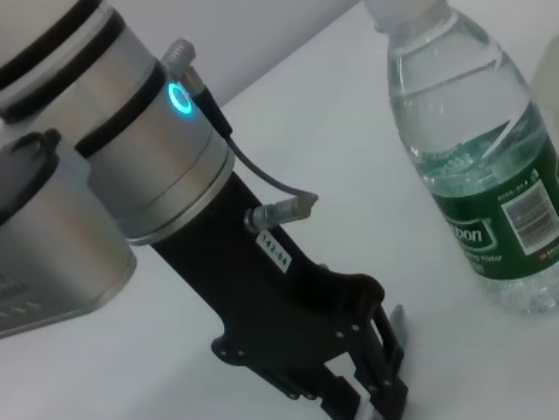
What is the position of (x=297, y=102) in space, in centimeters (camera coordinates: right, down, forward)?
(1.6, -9.6, 77.7)

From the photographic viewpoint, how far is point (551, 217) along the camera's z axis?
381 millimetres

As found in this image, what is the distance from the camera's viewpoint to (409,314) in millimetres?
466

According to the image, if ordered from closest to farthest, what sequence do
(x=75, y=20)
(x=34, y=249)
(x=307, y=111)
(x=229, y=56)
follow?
(x=34, y=249) → (x=75, y=20) → (x=307, y=111) → (x=229, y=56)

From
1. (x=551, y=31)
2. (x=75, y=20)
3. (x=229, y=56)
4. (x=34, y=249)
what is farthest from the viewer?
(x=229, y=56)

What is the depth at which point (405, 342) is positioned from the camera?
1.469 ft

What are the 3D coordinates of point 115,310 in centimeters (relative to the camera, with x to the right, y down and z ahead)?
(-12.3, 7.6, 65.4)

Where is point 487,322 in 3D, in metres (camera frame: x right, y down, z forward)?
(0.105, 0.057, 0.428)

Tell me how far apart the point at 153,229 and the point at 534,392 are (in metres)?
0.186

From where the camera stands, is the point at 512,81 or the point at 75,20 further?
the point at 512,81

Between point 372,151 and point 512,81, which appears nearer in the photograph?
point 512,81

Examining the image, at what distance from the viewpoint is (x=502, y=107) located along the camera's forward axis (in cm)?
35.9

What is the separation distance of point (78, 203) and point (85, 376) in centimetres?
37.2

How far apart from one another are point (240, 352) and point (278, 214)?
7.5 centimetres

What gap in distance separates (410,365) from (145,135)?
202mm

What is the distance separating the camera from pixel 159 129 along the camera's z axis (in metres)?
0.307

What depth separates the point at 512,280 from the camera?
400 millimetres

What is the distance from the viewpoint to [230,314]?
14.08 inches

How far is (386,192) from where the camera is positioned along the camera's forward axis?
1.893 feet

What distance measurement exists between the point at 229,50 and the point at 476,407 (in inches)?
21.71

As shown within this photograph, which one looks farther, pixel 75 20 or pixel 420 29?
pixel 420 29

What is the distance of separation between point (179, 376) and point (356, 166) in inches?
7.95

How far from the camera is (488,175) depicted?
367 mm
